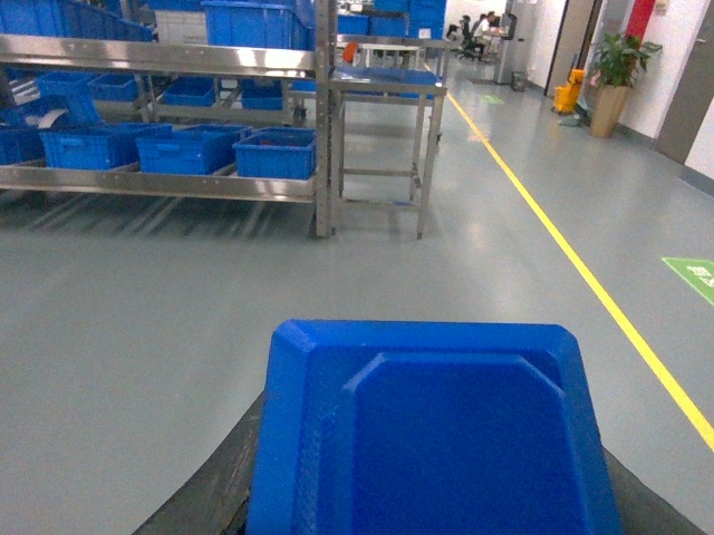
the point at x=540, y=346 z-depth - 3 inches.
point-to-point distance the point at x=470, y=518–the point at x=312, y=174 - 89 inches.
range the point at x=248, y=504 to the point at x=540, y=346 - 2 inches.
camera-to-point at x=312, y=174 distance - 88 inches.
